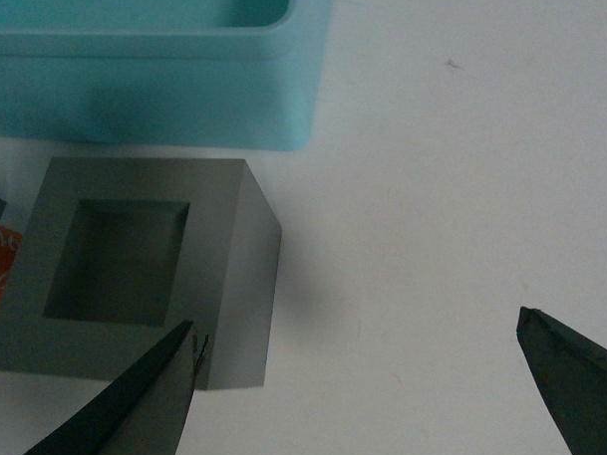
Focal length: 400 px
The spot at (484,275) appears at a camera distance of 21.7 cm.
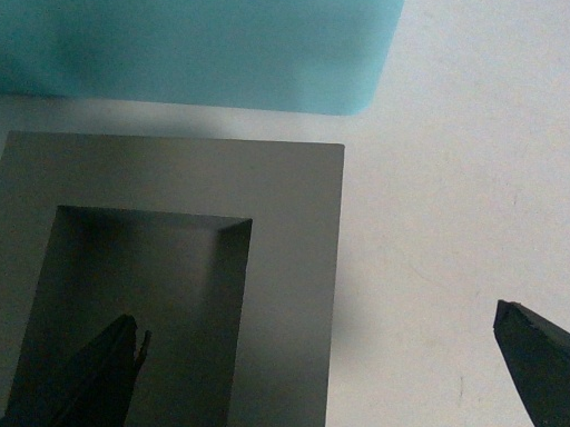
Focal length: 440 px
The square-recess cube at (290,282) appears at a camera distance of 10.0 cm.
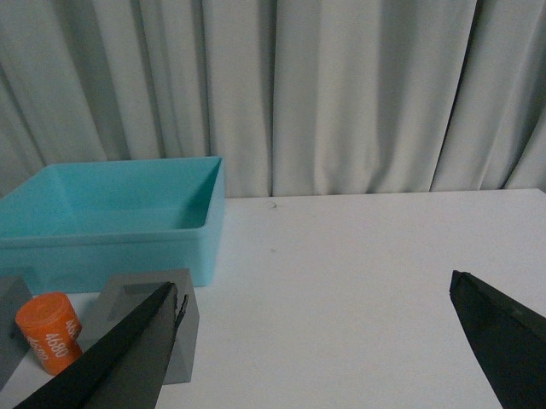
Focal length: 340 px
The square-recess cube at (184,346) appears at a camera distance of 33.9 cm.
